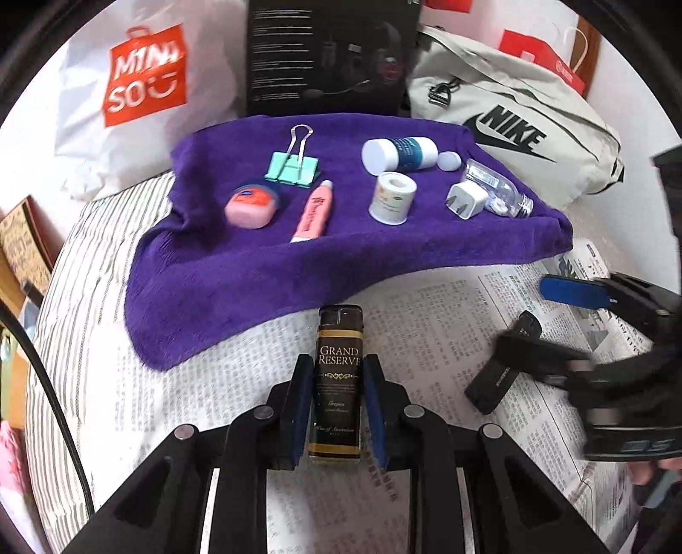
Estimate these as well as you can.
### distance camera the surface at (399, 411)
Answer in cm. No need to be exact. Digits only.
8

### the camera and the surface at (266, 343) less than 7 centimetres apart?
No.

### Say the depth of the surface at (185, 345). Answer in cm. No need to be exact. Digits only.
12

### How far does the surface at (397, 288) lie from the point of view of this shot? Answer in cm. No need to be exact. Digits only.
16

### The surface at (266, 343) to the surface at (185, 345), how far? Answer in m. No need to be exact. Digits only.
0.04

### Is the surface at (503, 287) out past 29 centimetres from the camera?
No.

